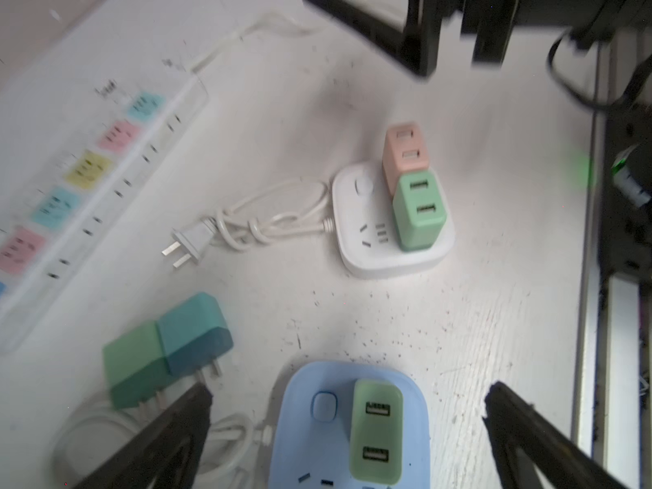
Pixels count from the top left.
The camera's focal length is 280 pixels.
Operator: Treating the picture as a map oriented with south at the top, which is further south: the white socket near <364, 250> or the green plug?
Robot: the white socket
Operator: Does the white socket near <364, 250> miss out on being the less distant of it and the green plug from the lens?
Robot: yes
